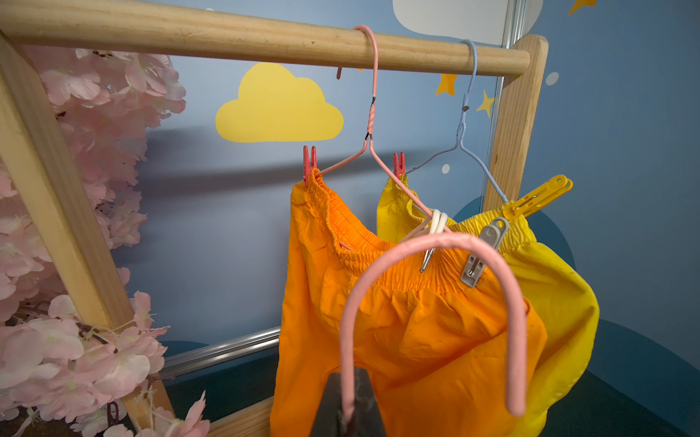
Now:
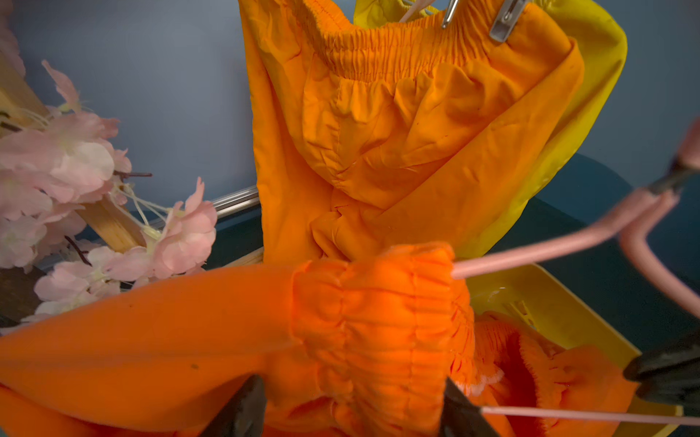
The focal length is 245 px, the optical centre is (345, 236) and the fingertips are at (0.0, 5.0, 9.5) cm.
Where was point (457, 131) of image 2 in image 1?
[449, 338]
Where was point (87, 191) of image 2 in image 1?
[120, 396]
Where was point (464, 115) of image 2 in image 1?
[451, 330]
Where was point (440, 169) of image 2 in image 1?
[437, 372]
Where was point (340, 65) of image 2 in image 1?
[350, 268]
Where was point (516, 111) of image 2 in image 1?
[493, 348]
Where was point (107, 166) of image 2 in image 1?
[144, 371]
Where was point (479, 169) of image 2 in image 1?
[471, 387]
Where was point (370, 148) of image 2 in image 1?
[377, 329]
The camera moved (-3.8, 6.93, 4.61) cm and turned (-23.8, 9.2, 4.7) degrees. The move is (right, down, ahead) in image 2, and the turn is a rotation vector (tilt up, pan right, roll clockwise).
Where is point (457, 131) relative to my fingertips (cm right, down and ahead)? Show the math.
Match in image 1: (449, 338)
Lens distortion: small, but non-square pixels can throw off triangulation
Depth by eye ≈ 21.9 cm
Right of the camera ≈ 10.0 cm
Down from the camera ≈ -8.9 cm
From the fingertips = (right, down, depth) − fingertips = (10.0, -8.9, 21.9) − (0.0, 5.0, 9.5) = (10.0, -13.9, 12.4) cm
Between the fingers? no
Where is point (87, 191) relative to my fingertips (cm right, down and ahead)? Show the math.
Match in image 1: (120, 396)
Lens distortion: small, but non-square pixels can throw off triangulation
Depth by eye ≈ 13.4 cm
Right of the camera = (x − centre x) × depth / focal length = (87 − 345) × 13.4 / 245 = -14.1 cm
Down from the camera = (y − centre y) × depth / focal length = (191 − 236) × 13.4 / 245 = -2.5 cm
From the fingertips = (right, down, depth) − fingertips = (-14.1, -2.5, 13.4) − (0.0, 5.0, 9.5) = (-14.1, -7.5, 3.9) cm
Between the fingers? no
